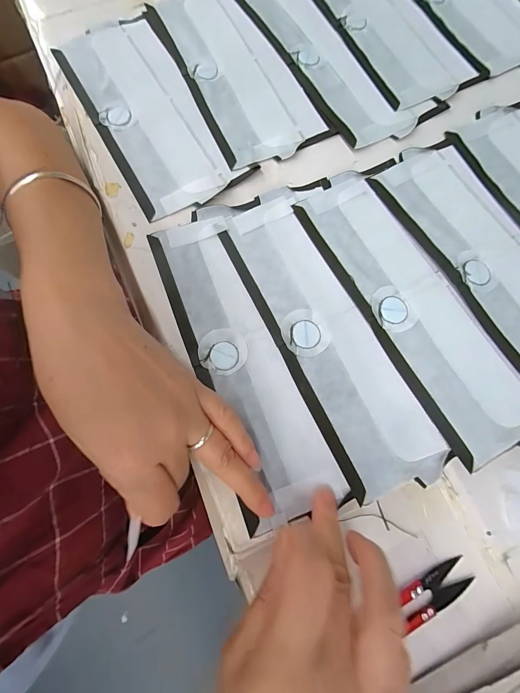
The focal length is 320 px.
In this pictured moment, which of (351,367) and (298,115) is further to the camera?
(298,115)

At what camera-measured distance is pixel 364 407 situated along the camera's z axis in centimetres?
23.3

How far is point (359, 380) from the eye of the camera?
0.237 m

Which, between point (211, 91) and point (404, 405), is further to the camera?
point (211, 91)

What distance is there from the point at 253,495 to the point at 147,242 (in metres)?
0.203

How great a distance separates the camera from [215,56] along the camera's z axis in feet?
0.930

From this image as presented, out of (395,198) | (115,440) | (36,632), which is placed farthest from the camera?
(395,198)

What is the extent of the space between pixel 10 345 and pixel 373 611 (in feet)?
0.845

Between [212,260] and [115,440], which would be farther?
[212,260]

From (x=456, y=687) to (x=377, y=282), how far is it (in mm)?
262

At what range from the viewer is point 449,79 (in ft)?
0.943

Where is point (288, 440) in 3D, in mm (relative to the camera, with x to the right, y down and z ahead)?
(19, 63, 230)

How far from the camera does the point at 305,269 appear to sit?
25.2cm

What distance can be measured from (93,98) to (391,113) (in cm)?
28.2

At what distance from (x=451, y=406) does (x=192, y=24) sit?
43.0 centimetres

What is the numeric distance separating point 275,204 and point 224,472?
21.0 cm

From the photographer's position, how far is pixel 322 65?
0.288 m

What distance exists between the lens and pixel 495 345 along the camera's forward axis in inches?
9.74

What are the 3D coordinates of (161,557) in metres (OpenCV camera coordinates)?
(-0.121, 0.249, 0.406)

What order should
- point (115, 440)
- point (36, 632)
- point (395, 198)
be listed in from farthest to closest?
1. point (395, 198)
2. point (36, 632)
3. point (115, 440)

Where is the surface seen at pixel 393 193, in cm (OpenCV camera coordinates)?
(11.5, -13.5, 26.6)

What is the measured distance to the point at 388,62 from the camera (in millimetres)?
288

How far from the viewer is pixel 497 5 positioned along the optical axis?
0.977 feet
